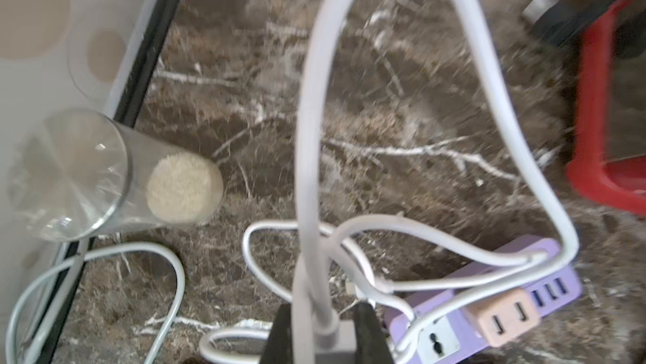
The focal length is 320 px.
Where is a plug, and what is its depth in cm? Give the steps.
Position in the image: (503, 316)
Edges: (476, 330), (532, 301)
Apparent size = √((532 − 476)² + (330 − 301)²) = 63 px
True size ≈ 4.5 cm
Distance from the camera = focal length × true size ÷ apparent size = 320 × 4.5 ÷ 63 = 22.9 cm
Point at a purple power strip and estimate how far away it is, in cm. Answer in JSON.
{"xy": [554, 290], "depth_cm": 25.9}
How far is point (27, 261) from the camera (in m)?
0.331
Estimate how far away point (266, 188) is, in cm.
31.9
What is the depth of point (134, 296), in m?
0.308
